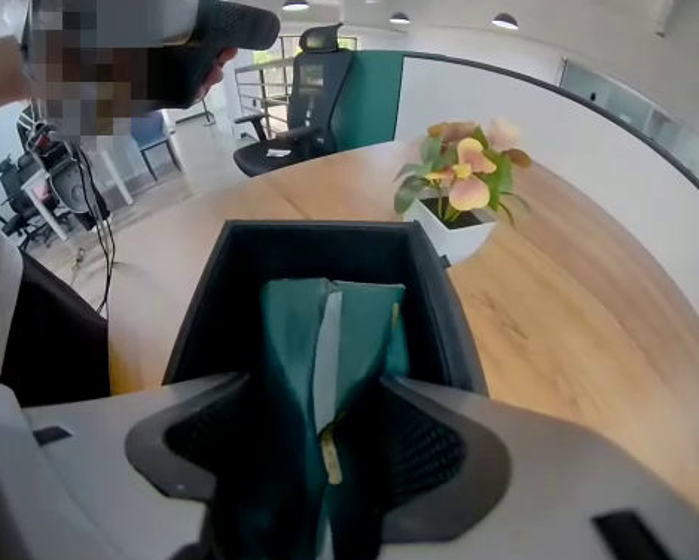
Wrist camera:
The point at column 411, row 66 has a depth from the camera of 67.4 cm.
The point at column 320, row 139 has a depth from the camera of 116.8 cm.
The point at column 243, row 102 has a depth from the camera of 254.6 cm.
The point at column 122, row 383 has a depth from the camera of 13.3 cm.
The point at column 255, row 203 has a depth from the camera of 29.7 cm.
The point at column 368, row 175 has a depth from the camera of 36.8 cm.
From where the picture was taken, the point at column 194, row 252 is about 23.2 cm away.
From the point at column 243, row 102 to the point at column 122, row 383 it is 391.1 cm.
